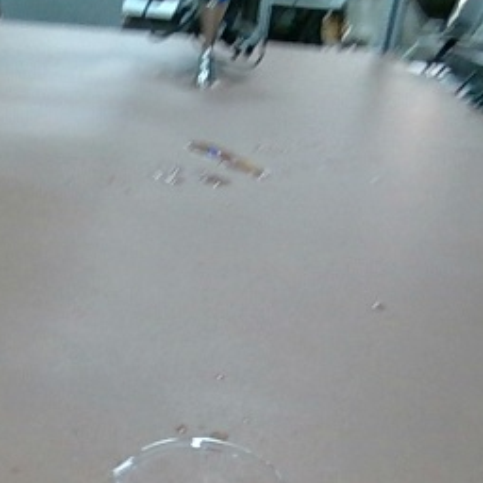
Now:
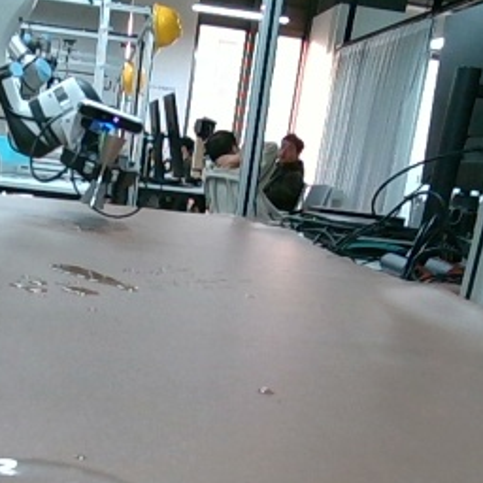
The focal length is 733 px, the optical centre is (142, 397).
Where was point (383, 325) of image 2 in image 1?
out of view
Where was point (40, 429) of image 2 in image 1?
[186, 347]
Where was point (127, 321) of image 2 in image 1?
[257, 220]
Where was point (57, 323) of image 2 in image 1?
[194, 224]
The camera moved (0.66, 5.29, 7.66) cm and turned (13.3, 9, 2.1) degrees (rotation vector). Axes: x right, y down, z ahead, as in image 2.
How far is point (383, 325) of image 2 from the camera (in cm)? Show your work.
Same point in image 1: out of view, so can't triangulate
Depth by eye ≈ 64.8 cm
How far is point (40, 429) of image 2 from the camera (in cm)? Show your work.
Same point in image 1: (186, 347)
Lens distortion: small
Corrected for the turn = (186, 347) rotated by (-13.3, -9, -2.1) degrees = (71, 519)
Disparity in y = 519 − 429 = 90 px
Pixels from centre = 519 − 397 = 122 px
Depth = (focal length × move down − pixels from centre × move ahead) / disparity = (733 × 5.29 − 122 × 7.66) / 90 = (3877.57 − 934.52) / 90 = 2943.05 / 90 = 32.7 cm
